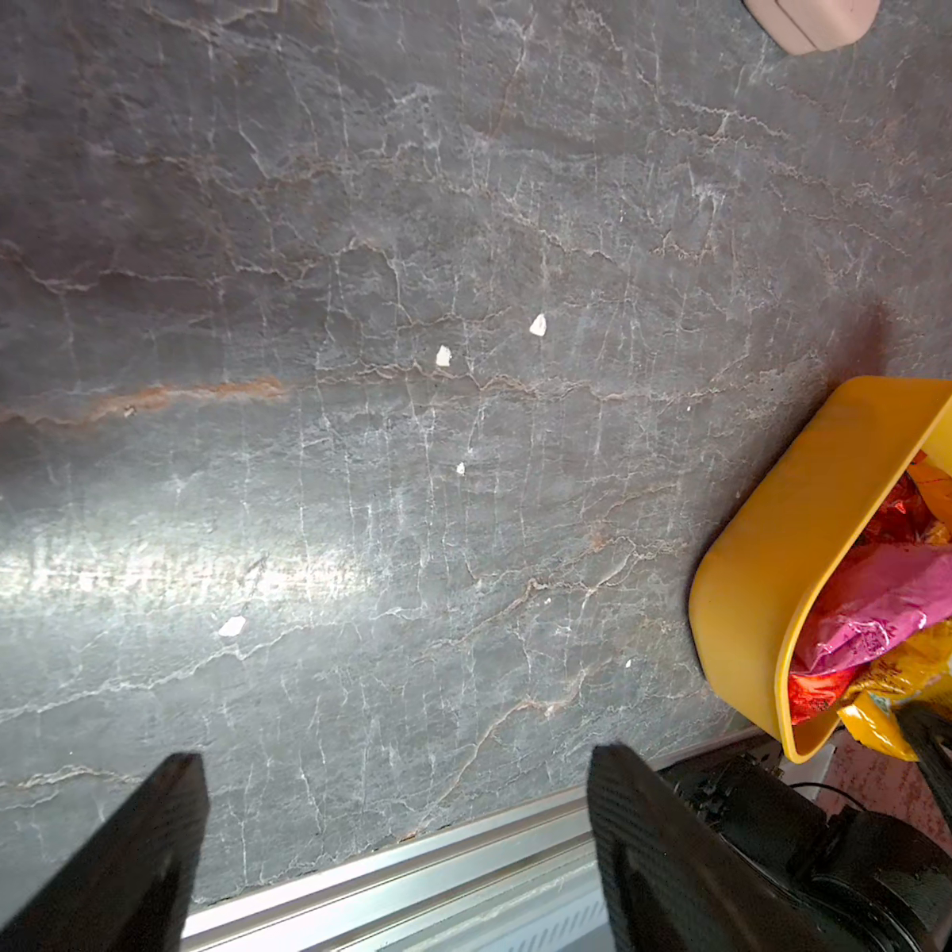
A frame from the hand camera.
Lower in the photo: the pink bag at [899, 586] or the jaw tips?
the jaw tips
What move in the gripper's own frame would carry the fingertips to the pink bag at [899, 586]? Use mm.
right by 270, down by 93, forward by 167
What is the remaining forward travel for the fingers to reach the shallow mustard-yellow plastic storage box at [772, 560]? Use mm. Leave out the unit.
186
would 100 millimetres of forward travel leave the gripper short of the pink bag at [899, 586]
yes
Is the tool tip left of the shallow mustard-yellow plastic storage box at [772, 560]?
yes
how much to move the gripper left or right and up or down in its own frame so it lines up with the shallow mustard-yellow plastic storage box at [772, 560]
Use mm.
right by 212, down by 90
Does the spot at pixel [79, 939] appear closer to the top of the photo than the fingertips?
no
